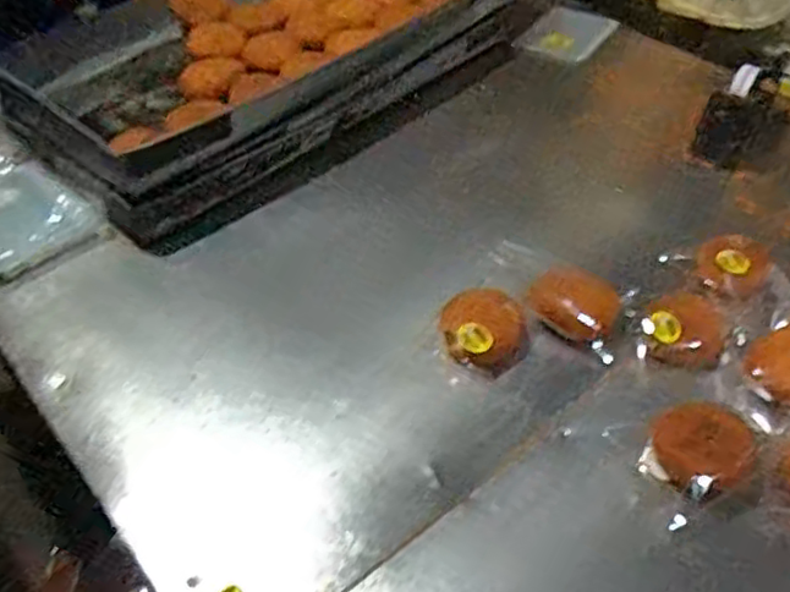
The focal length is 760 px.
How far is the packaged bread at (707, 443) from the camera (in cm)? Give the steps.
Endpoints: (644, 451), (757, 451)
Actual size ≈ 11.4 cm
Size in the image = 757 - 644 = 113 px
Distance from the camera = focal length · actual size / size in the image = 760 · 11.4 / 113 = 76.7 cm
